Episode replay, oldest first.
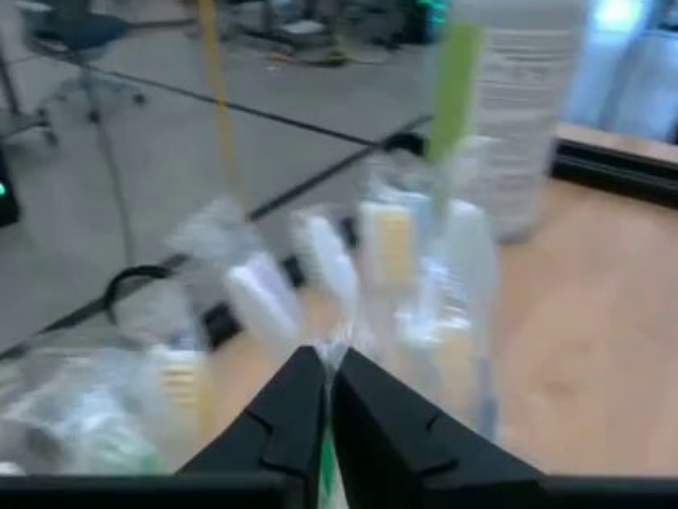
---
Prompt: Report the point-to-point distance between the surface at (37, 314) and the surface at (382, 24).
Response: Roughly 3.74 metres in a straight line.

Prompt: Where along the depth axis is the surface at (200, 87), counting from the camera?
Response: 3.59 metres.

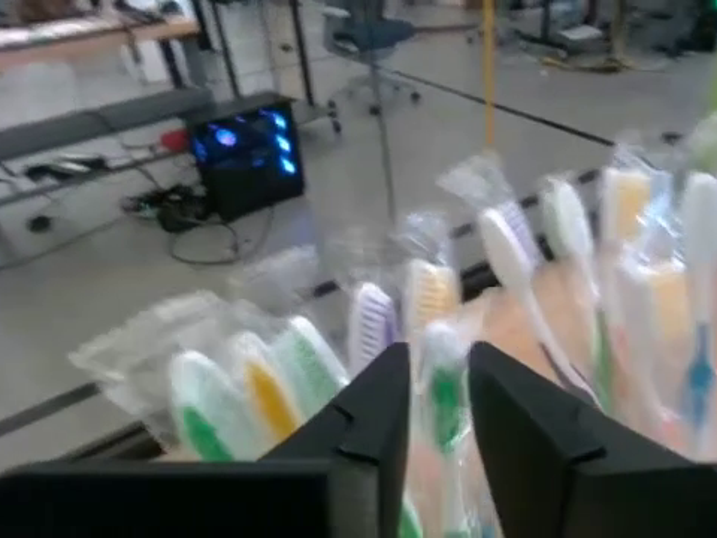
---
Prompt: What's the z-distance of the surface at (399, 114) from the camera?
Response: Approximately 3.32 metres.

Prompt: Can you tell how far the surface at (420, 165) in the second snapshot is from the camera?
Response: 2.62 metres.

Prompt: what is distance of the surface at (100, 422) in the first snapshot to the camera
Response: It's about 0.11 metres away.

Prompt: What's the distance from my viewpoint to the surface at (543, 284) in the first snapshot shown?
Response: Close to 0.45 metres.

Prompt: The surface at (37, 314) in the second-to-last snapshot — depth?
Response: Maybe 1.61 metres.

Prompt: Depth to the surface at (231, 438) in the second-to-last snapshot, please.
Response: Close to 0.06 metres.

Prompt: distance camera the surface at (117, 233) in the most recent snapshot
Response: 2.39 metres, roughly.

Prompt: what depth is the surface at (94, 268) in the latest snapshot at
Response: The depth is 2.16 metres.

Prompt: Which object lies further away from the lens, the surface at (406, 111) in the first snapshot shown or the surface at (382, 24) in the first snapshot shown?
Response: the surface at (382, 24) in the first snapshot shown

